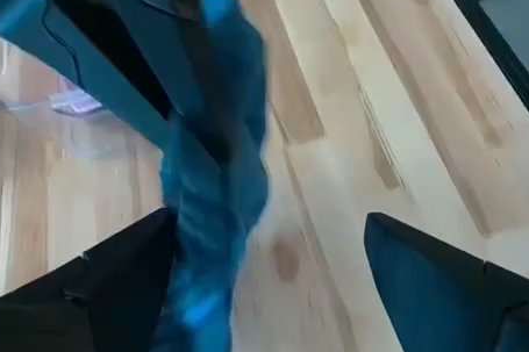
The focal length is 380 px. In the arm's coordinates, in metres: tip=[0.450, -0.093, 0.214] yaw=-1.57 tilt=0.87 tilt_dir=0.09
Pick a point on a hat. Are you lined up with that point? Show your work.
Hat: pixel (213, 186)
Spot straight below the gripper: (287, 324)
Gap right in the picture ≈ -0.016 m
Gap up in the picture ≈ 0.005 m
Picture right, in the arm's axes = (cos(yaw), sin(yaw)) = (cos(-1.57), sin(-1.57)) = (0.001, -1.000)
Picture up, in the arm's axes = (-sin(yaw), cos(yaw)) = (1.000, 0.001)
Move = gap right × picture right + gap up × picture up = -0.016 × (0.001, -1.000) + 0.005 × (1.000, 0.001) = (0.005, 0.016) m
Target = tip + move = (0.450, -0.093) + (0.005, 0.016) = (0.455, -0.077) m
Distance to move = √(0.005² + 0.016²) = 0.017 m
Lined up (within 0.02 m)? 0.017 < 0.02, so yes
